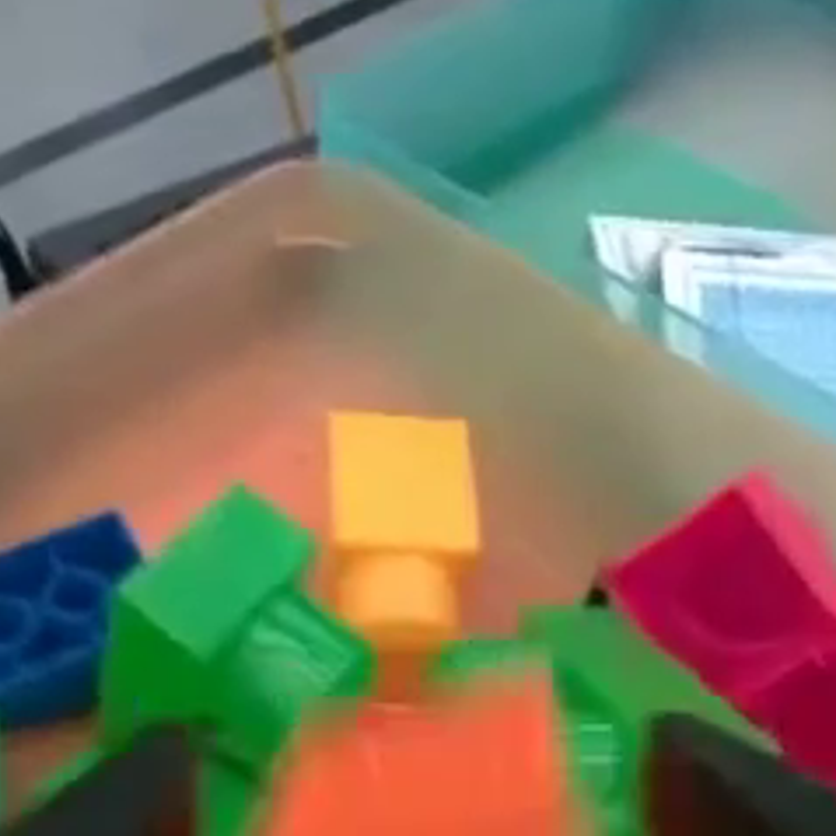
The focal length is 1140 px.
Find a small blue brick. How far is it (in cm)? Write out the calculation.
Location: (8, 613)
Edge pixels: (11, 545), (70, 714)
Apparent size = sqrt((70 - 11)^2 + (714 - 545)^2) = 179 px
Actual size: about 3.5 cm
Depth = focal length * actual size / apparent size = 1140 * 3.5 / 179 = 22.3 cm
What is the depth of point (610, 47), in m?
0.38
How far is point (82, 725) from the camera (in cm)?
22.9
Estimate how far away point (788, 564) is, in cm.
19.5
